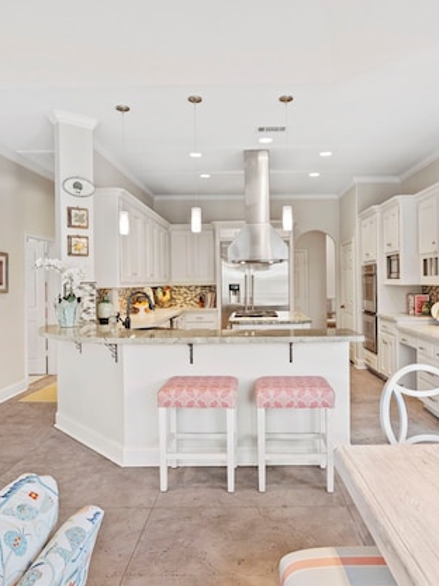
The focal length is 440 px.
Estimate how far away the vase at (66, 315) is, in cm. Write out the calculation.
Edge pixels: (68, 299), (68, 328)
Real size ≈ 24.1 cm
Size in the image = 328 - 299 = 29 px
Distance from the camera = focal length · real size / size in the image = 440 · 24.1 / 29 = 365.7 cm
